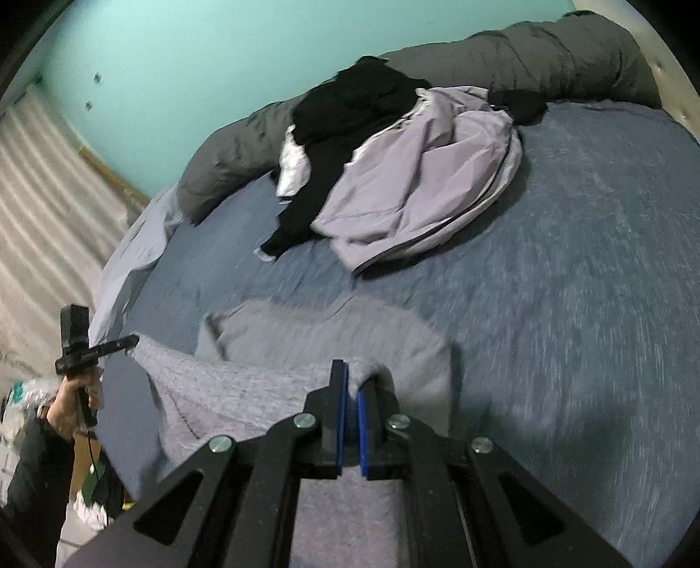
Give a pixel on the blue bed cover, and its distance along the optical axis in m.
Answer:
[569, 306], 0.212 m

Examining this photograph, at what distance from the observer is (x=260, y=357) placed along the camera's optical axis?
0.376 m

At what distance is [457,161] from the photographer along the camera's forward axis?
1.011 ft

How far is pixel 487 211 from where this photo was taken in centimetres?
32.9

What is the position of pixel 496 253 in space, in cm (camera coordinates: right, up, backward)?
(18.1, 5.7, -29.1)

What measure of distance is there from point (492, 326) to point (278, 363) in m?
0.274

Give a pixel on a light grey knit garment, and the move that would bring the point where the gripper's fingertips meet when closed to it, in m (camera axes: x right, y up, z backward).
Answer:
[315, 337], offset (-0.045, -0.012, -0.217)

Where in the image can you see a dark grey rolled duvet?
[547,57]

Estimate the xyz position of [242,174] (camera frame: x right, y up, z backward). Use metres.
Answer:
(-0.373, 0.437, -0.815)

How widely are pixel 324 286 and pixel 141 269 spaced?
1091 mm

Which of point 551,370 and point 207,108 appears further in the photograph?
point 207,108

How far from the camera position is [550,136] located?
0.334m

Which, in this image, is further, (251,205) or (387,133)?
(251,205)

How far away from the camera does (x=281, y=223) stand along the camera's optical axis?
48.9cm

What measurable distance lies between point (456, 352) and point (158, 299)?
938 mm

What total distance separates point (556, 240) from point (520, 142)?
0.263 meters

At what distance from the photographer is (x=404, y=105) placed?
0.409 metres

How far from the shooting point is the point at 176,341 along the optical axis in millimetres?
553

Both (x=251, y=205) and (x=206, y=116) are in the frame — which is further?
(x=206, y=116)

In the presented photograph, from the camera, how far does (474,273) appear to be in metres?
0.293
